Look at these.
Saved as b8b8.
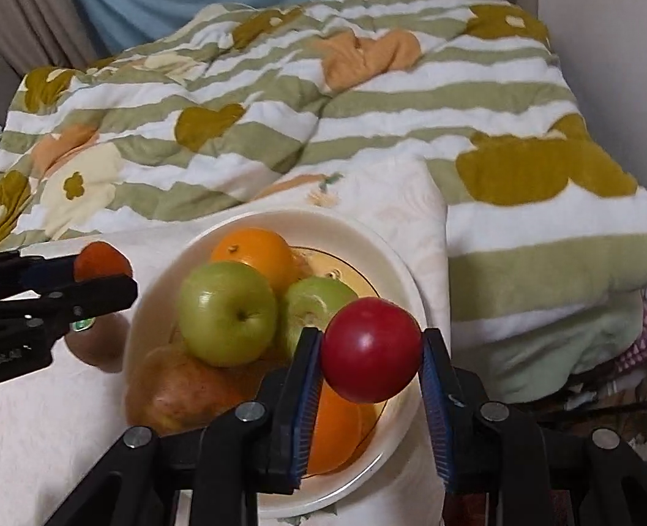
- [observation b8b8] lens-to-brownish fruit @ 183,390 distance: 16.7 cm.
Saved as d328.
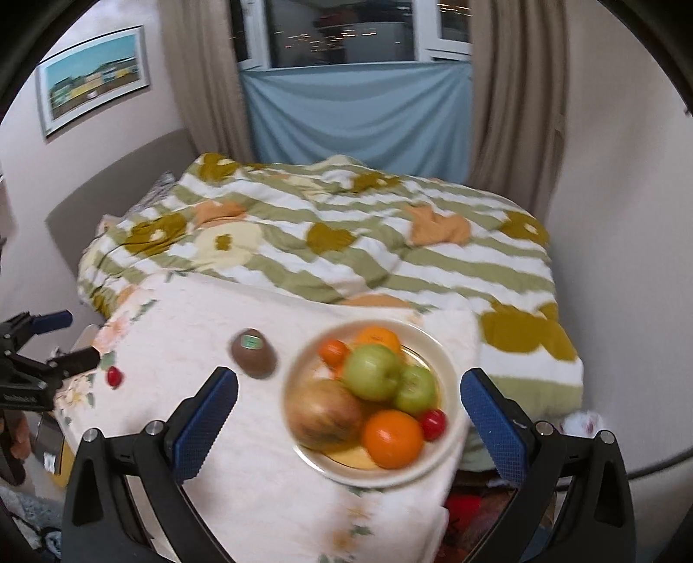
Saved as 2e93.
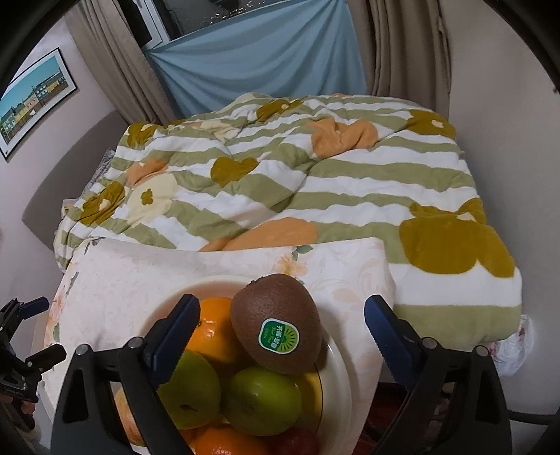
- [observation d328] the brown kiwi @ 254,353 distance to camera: 30.0 cm.
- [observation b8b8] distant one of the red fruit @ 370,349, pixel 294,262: Pixel 294,262.
